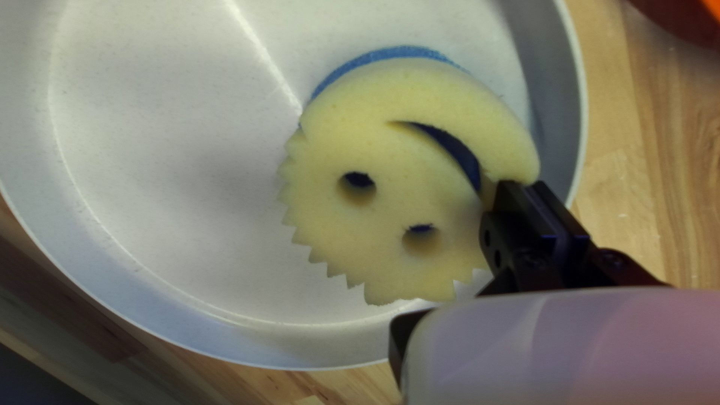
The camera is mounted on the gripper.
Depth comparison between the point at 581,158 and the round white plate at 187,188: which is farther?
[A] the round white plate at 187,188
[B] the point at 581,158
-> [A] the round white plate at 187,188
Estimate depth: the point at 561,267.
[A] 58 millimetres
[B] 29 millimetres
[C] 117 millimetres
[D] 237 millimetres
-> [C] 117 millimetres
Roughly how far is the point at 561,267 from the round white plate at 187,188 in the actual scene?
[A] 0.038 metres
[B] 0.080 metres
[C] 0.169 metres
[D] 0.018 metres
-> [C] 0.169 metres
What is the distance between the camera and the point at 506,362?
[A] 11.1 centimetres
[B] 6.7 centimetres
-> [B] 6.7 centimetres
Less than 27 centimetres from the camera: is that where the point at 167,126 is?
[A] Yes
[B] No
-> [A] Yes
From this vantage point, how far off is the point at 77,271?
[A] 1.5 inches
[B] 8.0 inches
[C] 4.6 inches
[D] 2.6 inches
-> [B] 8.0 inches
